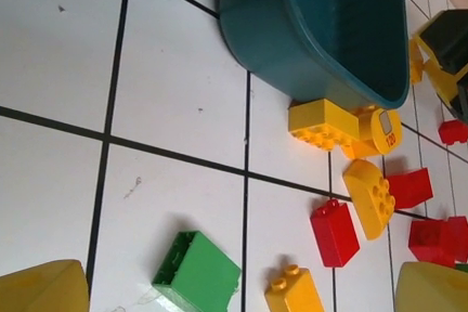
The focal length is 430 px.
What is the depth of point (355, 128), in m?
0.326
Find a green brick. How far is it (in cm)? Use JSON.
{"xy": [197, 275], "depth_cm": 21.1}
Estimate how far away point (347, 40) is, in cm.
37.7
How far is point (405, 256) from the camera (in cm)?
41.8
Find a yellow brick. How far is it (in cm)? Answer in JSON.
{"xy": [295, 306], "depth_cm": 25.9}
